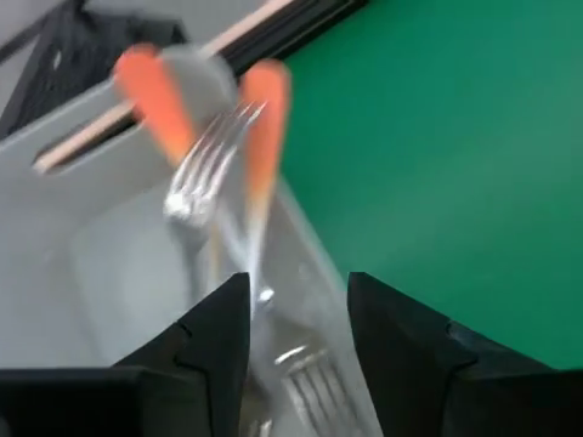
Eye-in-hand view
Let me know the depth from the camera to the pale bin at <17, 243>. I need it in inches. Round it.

7 in

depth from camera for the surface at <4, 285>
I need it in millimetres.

166 mm

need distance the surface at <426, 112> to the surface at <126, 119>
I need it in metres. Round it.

0.17 m

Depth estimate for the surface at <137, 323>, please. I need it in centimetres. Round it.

21 cm

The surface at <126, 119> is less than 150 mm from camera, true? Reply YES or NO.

NO

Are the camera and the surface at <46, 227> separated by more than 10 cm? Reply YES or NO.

YES

